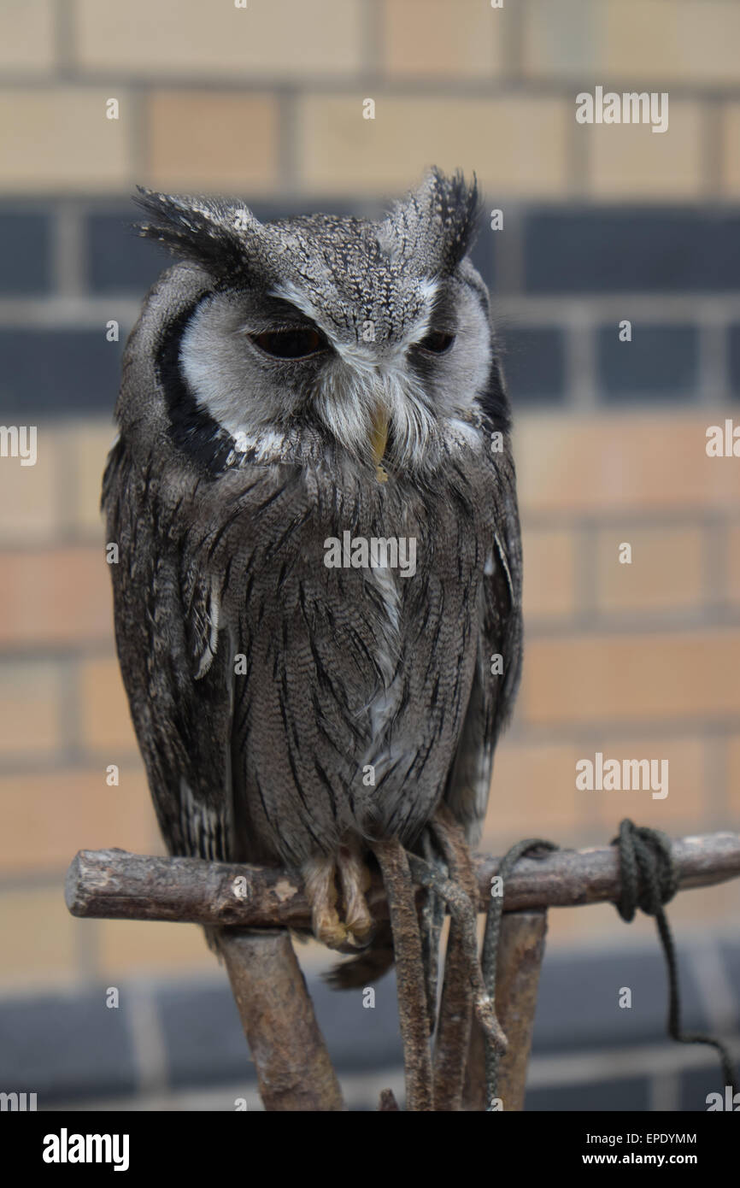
Q1. Range to the point at column 110, row 185?
A1. Roughly 1.33 m.

Q2. Depth of the dark grey brick at column 146, row 255 from the viewer?
A2. It's roughly 1.34 m from the lens.

Q3. Depth reading at the beige brick at column 432, row 139?
A3. I'd say 1.37 m.

